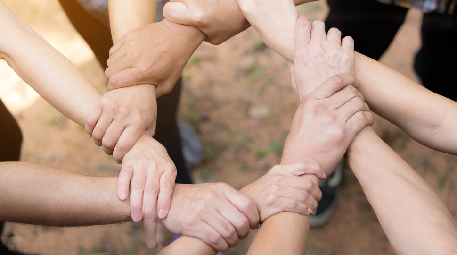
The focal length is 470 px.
- How far is the black shoe located at <328, 197> from me, looking through this camera?
- About 1.26 m.
